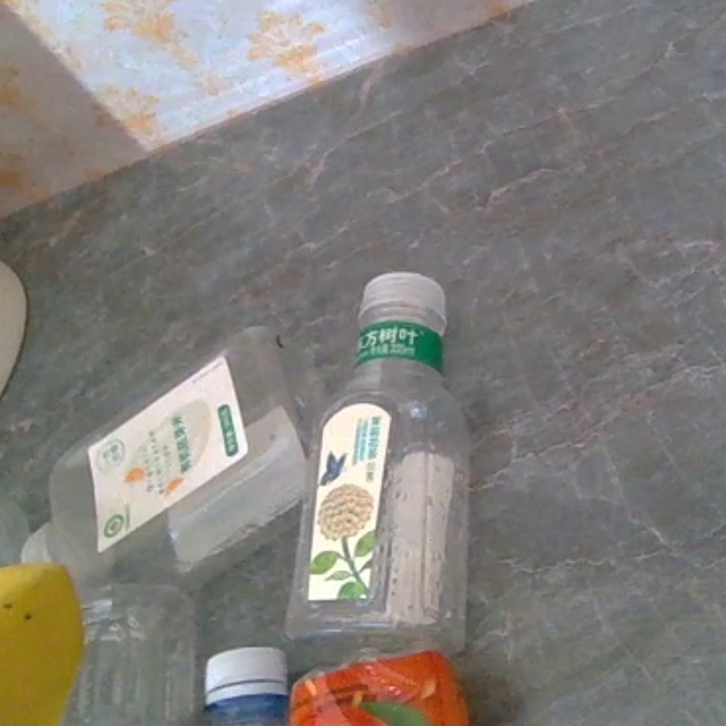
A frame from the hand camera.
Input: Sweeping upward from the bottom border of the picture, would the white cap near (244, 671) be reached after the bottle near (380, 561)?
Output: no
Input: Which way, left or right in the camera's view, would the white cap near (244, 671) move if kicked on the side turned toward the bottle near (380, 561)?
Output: left
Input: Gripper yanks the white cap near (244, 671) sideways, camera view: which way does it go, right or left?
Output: right
